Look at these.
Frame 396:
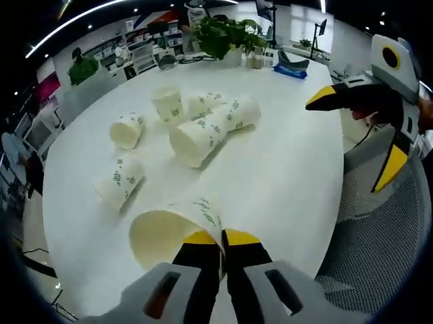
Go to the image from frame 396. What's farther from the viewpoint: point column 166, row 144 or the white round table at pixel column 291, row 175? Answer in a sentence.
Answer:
Of point column 166, row 144 and the white round table at pixel column 291, row 175, the more remote from the camera is point column 166, row 144.
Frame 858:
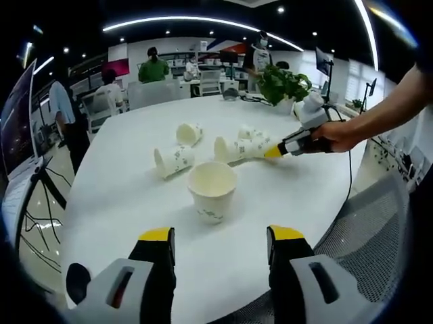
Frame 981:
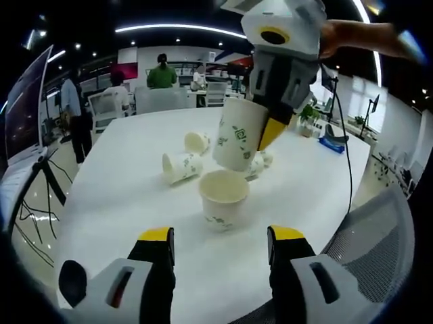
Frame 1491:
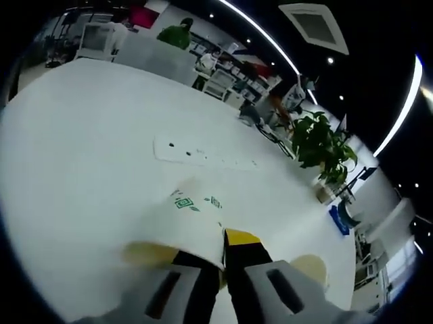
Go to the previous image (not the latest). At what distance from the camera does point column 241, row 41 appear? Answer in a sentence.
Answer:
Point column 241, row 41 has a depth from the camera of 3883 mm.
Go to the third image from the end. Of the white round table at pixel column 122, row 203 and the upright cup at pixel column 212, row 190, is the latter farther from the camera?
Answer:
No.
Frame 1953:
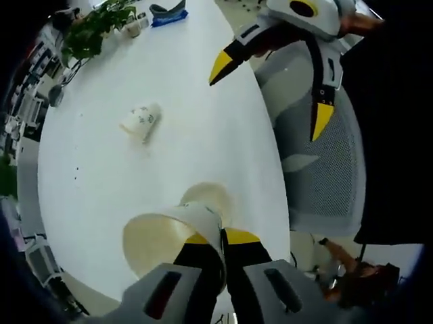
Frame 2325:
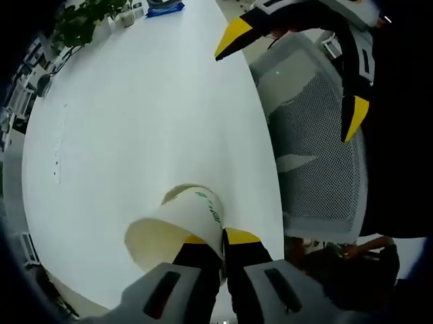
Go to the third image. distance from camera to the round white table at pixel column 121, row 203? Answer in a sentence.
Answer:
Relative to the camera, the round white table at pixel column 121, row 203 sits at a depth of 258 mm.
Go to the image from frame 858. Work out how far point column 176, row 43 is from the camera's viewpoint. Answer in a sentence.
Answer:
The camera is separated from point column 176, row 43 by 3465 mm.
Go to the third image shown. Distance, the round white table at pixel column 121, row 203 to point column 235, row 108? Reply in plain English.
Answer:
Straight-line distance, the round white table at pixel column 121, row 203 to point column 235, row 108: 301 mm.
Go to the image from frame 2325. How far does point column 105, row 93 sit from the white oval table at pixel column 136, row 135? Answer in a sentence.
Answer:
The distance of the white oval table at pixel column 136, row 135 from point column 105, row 93 is about 185 mm.
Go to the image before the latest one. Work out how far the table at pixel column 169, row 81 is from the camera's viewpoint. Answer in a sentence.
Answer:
From where the picture was taken, the table at pixel column 169, row 81 is about 331 mm away.
